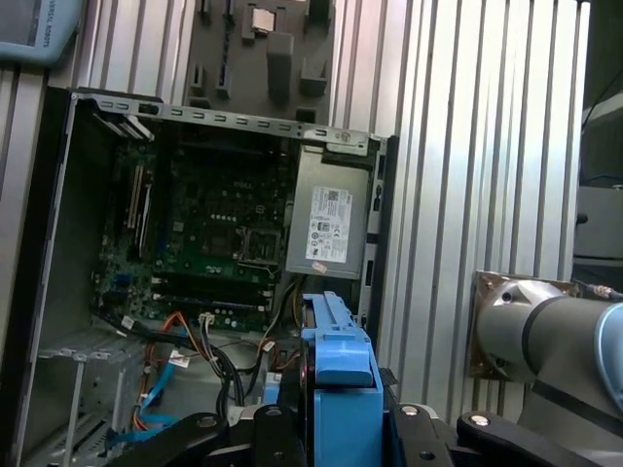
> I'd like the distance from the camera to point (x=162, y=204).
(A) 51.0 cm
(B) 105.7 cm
(A)
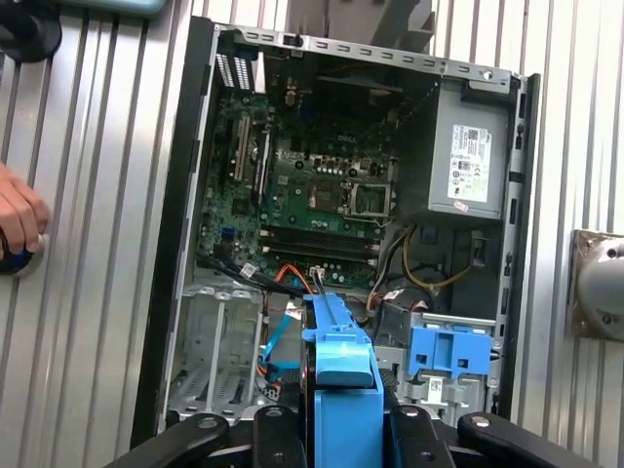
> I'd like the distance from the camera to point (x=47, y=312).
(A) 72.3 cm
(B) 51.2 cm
(B)
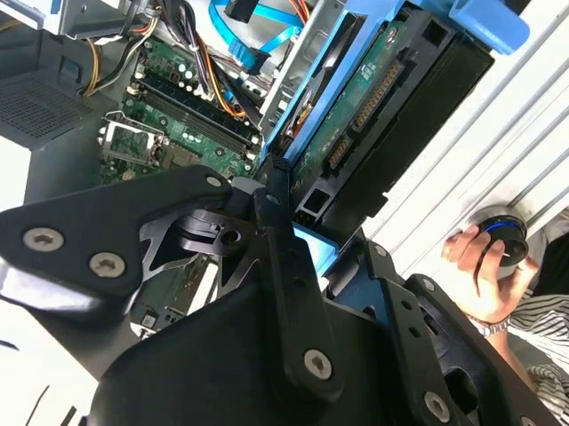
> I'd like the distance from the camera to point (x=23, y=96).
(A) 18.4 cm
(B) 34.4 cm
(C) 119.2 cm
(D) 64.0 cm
(B)
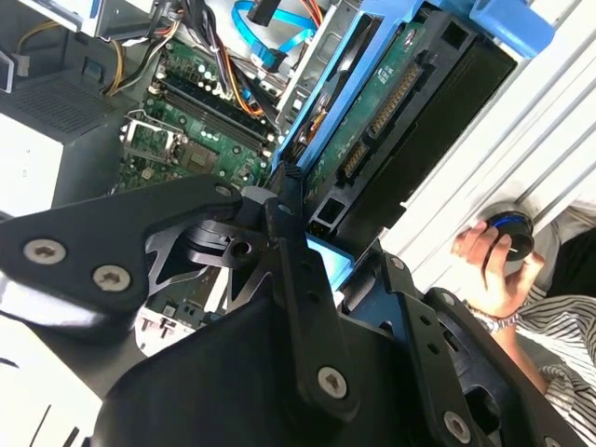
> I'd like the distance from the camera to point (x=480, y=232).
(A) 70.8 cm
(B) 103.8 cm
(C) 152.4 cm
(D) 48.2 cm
(D)
